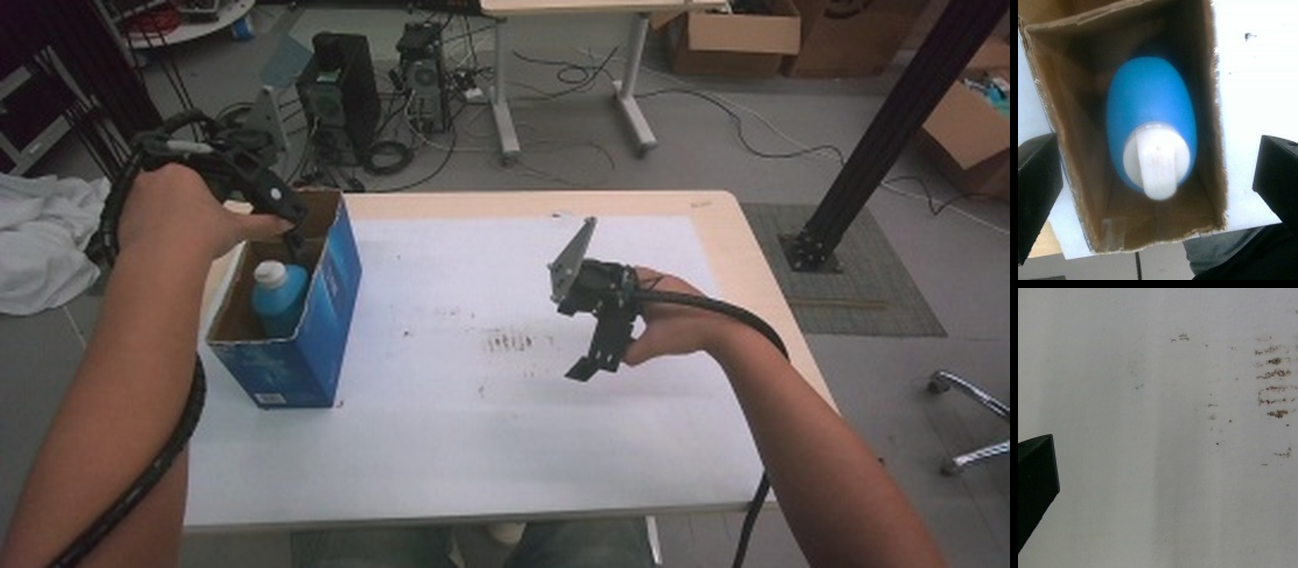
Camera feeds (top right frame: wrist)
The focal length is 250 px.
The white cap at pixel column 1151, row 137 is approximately thirty-two millimetres in width.
